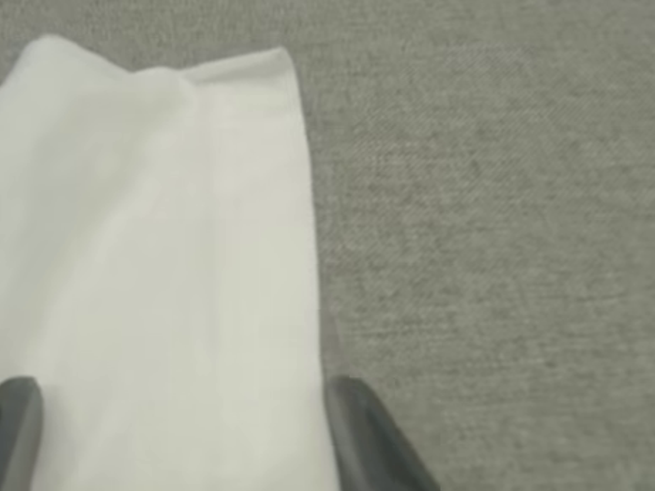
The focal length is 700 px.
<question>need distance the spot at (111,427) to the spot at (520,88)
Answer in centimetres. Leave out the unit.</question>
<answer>10.2</answer>
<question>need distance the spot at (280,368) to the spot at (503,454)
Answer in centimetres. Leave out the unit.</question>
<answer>3.1</answer>
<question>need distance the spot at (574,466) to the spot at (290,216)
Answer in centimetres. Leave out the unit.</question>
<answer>5.5</answer>
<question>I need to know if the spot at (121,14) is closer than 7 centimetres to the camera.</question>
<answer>No</answer>
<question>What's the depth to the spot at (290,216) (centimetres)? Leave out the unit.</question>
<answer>11.9</answer>
